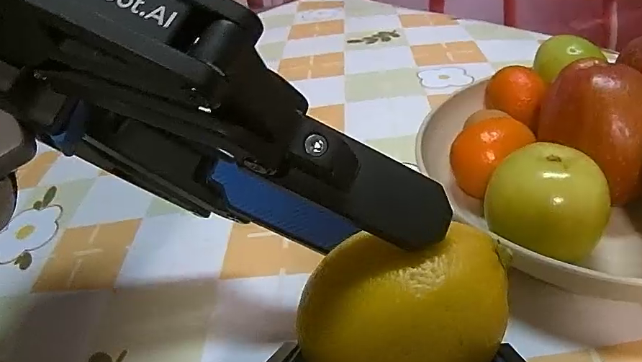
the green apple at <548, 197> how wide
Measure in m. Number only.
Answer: 0.046
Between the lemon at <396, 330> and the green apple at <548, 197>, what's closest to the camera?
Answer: lemon
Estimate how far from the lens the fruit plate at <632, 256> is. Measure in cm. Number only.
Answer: 20.3
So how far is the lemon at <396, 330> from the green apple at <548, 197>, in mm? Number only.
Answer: 89
